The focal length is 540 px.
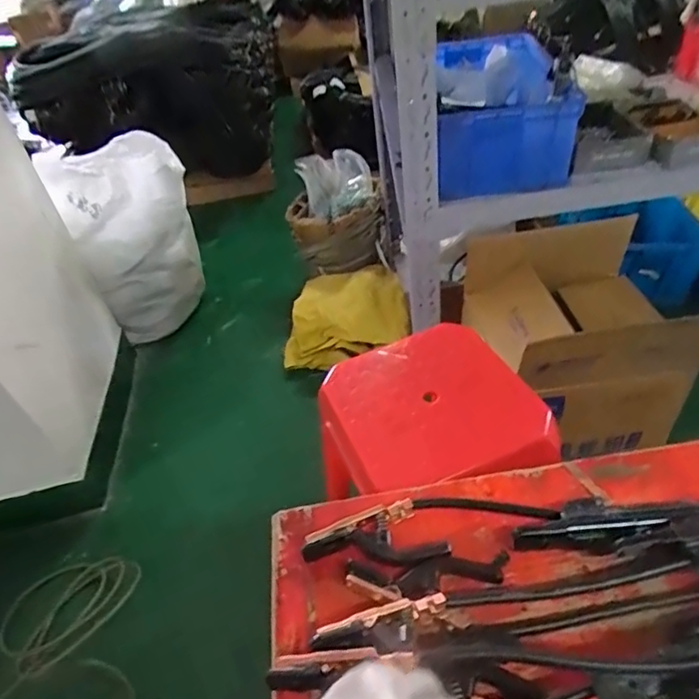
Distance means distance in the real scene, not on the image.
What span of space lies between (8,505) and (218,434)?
1.925 feet

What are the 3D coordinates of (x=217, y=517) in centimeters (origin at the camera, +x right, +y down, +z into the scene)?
(-36.1, 45.8, 147.2)

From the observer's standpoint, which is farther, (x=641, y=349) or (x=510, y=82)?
(x=510, y=82)

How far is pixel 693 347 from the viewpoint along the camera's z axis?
42.27 inches

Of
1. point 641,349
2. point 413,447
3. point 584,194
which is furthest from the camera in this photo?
point 584,194

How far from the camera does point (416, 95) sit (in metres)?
1.101

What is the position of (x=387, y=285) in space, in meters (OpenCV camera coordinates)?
(0.134, -0.222, 1.890)

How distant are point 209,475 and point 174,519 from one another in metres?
0.174

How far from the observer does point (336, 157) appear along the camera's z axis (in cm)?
211.1

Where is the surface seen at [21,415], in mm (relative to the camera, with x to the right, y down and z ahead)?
(-803, 161, 1321)

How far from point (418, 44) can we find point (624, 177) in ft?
2.239

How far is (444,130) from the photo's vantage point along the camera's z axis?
1196 mm

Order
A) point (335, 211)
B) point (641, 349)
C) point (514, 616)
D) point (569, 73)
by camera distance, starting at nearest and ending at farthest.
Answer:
point (514, 616)
point (641, 349)
point (569, 73)
point (335, 211)

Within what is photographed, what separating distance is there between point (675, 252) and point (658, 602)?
5.508 feet

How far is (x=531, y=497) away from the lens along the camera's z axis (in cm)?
48.2

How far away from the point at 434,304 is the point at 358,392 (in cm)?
69.6

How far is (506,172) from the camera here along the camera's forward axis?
50.57 inches

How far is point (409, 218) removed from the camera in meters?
1.355

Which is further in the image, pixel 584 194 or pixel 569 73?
pixel 584 194

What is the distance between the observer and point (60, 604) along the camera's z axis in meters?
1.323

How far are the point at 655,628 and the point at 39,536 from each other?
5.118ft

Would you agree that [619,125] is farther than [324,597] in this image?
Yes

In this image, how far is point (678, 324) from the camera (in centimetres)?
104.9
